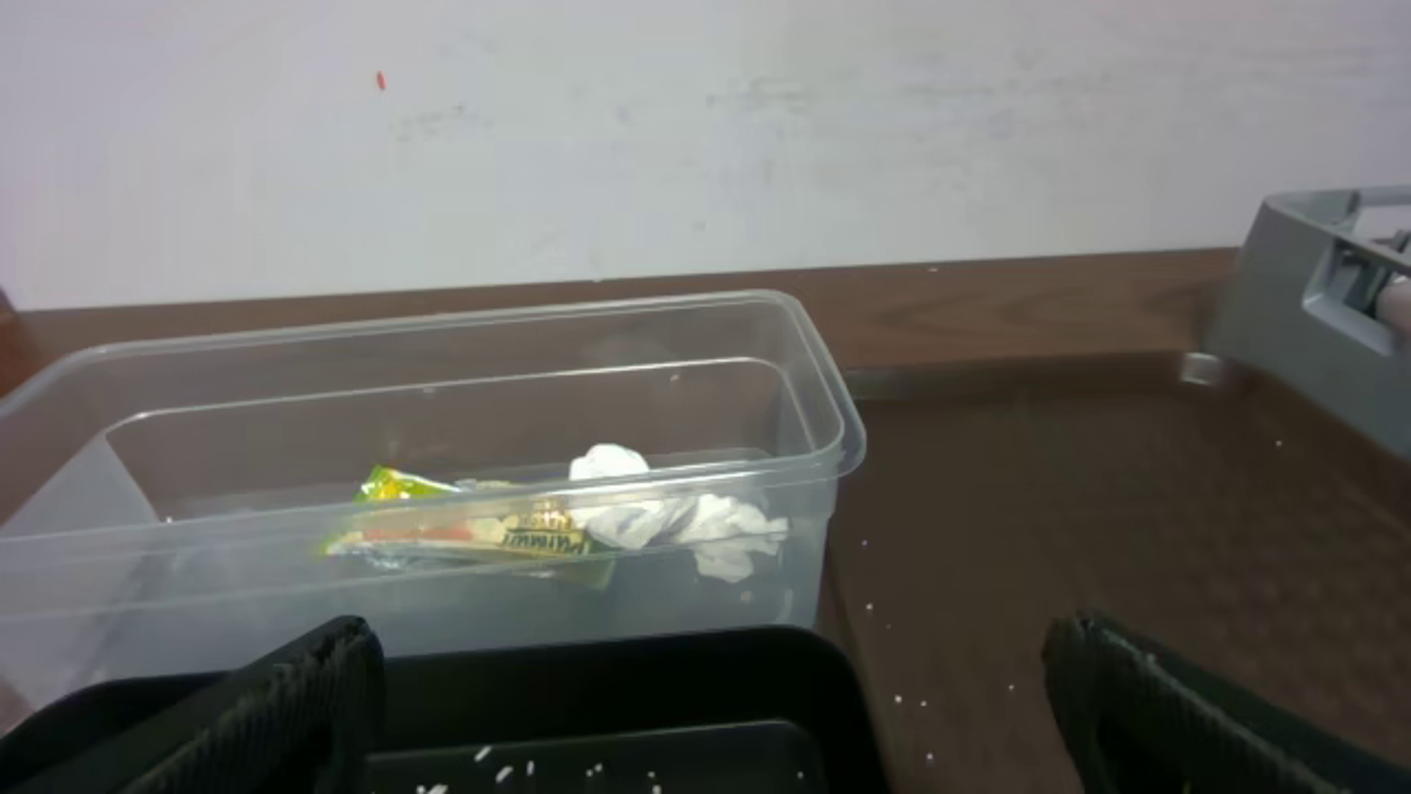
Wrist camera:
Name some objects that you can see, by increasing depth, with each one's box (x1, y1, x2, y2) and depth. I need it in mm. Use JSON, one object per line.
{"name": "yellow snack wrapper", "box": [322, 465, 613, 589], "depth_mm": 226}
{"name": "crumpled white tissue", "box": [571, 443, 789, 582], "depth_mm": 237}
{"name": "black tray", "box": [0, 629, 886, 794], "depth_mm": 260}
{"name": "clear plastic container", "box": [0, 291, 864, 706], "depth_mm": 341}
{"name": "gray plastic crate", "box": [1204, 185, 1411, 459], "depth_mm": 404}

